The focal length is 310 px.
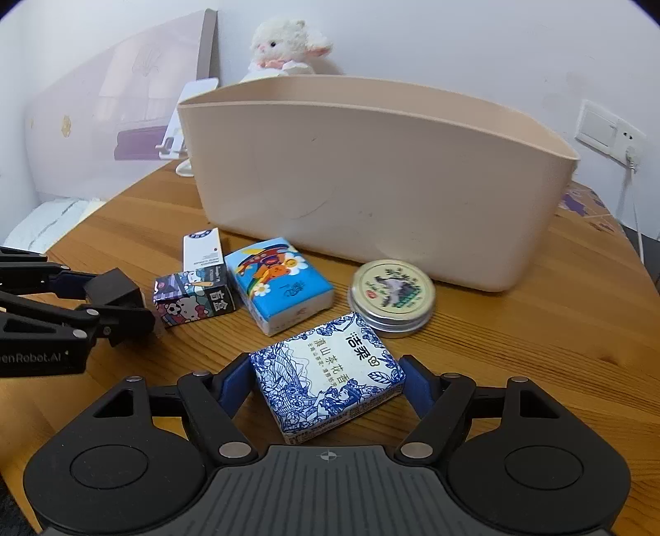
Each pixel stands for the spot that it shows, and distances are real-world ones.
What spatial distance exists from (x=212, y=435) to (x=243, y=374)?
5.8 centimetres

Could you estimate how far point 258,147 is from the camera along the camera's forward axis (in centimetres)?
17.4

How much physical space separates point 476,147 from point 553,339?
150 mm

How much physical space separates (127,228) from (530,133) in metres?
0.420

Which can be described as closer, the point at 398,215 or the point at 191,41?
the point at 398,215

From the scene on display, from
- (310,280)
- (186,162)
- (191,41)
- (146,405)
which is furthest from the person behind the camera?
(191,41)

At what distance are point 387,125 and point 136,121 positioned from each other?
816 millimetres

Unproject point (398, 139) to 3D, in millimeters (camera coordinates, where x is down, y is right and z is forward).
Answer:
(-77, 35, 142)

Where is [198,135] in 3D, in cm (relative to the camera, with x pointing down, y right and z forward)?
(-10.7, -9.1, 18.1)

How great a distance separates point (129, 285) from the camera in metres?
0.164

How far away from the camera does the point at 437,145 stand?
5.40 inches

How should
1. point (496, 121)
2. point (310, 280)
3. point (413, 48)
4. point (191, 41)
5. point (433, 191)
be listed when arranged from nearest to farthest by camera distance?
point (433, 191), point (310, 280), point (496, 121), point (413, 48), point (191, 41)

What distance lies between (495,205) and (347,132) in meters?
0.091

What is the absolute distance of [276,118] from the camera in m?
0.153

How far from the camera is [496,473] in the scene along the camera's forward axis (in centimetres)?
4.5

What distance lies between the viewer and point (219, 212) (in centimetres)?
23.5

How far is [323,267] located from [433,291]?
0.272 feet

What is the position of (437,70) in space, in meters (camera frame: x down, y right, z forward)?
(-0.402, 0.199, 0.436)

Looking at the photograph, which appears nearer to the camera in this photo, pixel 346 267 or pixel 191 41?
pixel 346 267

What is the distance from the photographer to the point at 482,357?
0.173m

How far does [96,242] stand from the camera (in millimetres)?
258

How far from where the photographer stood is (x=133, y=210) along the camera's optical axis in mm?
303

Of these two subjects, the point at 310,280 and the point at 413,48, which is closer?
the point at 310,280
